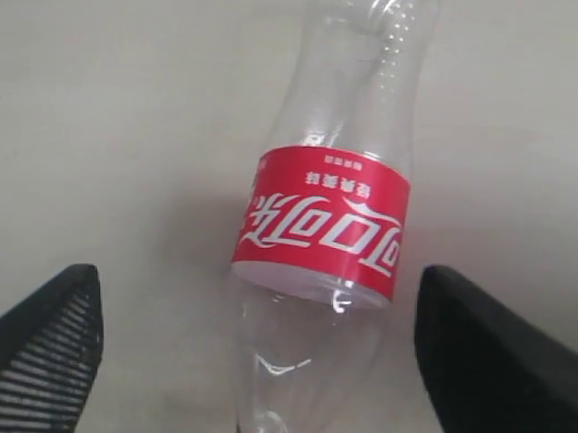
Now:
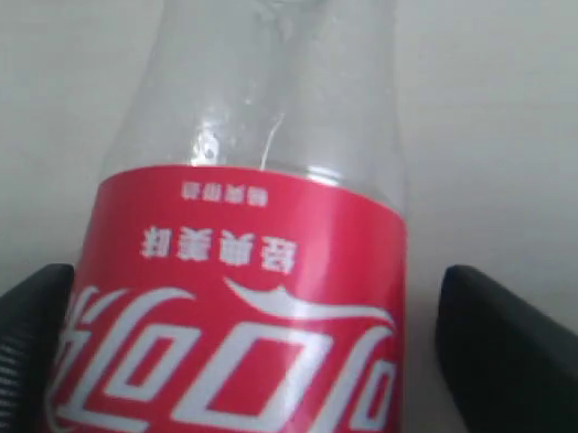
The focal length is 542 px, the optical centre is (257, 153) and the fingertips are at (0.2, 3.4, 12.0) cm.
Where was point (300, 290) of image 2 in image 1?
[370, 205]
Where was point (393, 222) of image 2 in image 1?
[405, 184]
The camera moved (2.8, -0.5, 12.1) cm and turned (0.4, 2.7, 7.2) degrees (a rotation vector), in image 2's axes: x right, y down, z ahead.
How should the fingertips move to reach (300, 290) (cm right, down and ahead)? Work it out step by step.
Match in image 1: (370, 205)
Lens distortion: small
With the camera's turn undone = (370, 205) rotated by (-0.4, -2.7, -7.2) degrees = (350, 195)
Shift in y = 195 - 290 = -95 px
Pixels from centre = 195 - 153 = 42 px
Depth = (focal length × move down - pixels from centre × move ahead) / shift = (542 × (-0.5) - 42 × 12.1) / (-95) = (-271 - 508.2) / (-95) = -779.2 / (-95) = 8.2 cm
Right of the camera = (x - centre x) × depth / focal length = (300 - 257) × 8.2 / 542 = 0.7 cm
Down from the camera = (y - centre y) × depth / focal length = (290 - 153) × 8.2 / 542 = 2.1 cm
Offset = (right, down, depth) - fingertips = (0.7, 2.1, 8.2) - (0.2, 3.4, 12.0) = (0.5, -1.3, -3.8) cm
Between the fingers? no
